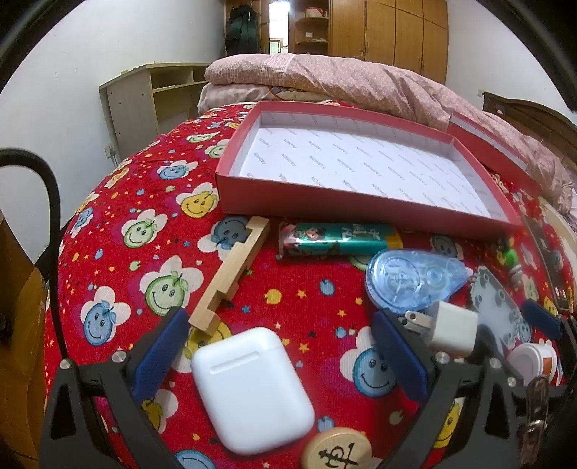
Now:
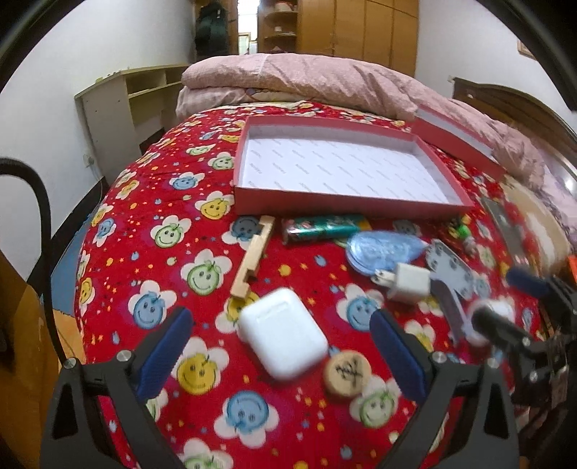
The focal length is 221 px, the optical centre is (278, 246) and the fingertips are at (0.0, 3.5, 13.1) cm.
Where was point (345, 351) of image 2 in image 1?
[340, 427]
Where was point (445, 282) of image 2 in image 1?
[490, 327]
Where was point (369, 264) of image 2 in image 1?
[395, 298]
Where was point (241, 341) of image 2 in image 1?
[196, 388]
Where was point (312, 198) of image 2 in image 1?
[322, 195]
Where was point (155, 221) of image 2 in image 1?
[130, 215]
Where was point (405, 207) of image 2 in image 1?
[446, 218]
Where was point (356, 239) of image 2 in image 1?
[381, 260]
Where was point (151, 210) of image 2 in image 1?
[130, 201]
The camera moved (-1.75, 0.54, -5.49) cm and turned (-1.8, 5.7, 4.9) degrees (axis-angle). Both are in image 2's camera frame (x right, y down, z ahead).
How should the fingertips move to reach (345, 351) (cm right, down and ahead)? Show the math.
Match in image 1: (340, 427)
Lens distortion: too large to triangulate
Depth ≈ 13.5 cm
Right of the camera ≈ 4.6 cm
Down from the camera ≈ 7.2 cm
Offset = (right, down, depth) − fingertips = (4.6, 7.2, 13.5) − (0.0, 3.5, 13.1) = (4.6, 3.7, 0.4) cm
If I closed now, would that point be between the fingertips? no
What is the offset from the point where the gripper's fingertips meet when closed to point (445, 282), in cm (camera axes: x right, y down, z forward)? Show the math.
Match in image 1: (490, 327)
Lens distortion: too large to triangulate
Depth ≈ 14.8 cm
Right of the camera ≈ 14.2 cm
Down from the camera ≈ 3.1 cm
Offset = (right, down, depth) − fingertips = (14.2, 3.1, 14.8) − (0.0, 3.5, 13.1) = (14.2, -0.4, 1.7) cm
If I closed now, would that point be between the fingertips? no
